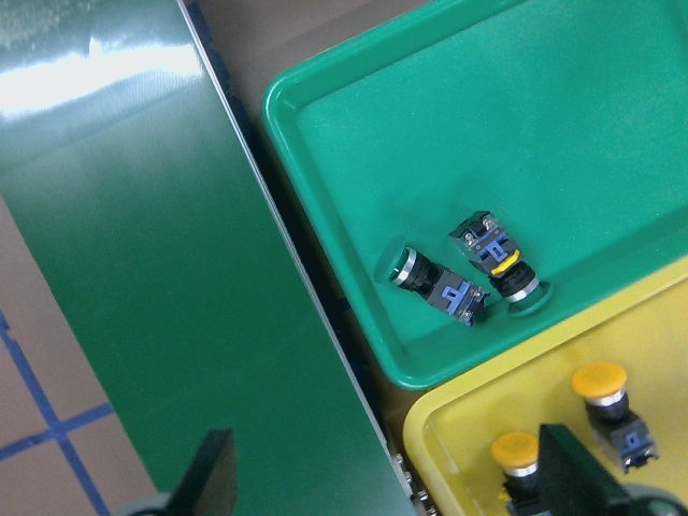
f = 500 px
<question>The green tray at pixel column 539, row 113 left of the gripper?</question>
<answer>no</answer>
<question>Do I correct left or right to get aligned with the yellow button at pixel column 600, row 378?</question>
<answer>right</answer>
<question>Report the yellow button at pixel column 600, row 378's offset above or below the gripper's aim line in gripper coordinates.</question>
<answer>down: 5.6 cm</answer>
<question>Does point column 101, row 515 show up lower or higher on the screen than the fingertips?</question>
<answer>lower</answer>
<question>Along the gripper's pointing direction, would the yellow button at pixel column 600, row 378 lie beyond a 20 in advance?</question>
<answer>no</answer>
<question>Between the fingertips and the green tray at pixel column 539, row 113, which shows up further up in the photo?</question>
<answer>the green tray at pixel column 539, row 113</answer>
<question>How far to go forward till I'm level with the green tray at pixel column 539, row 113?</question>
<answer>23.0 cm</answer>
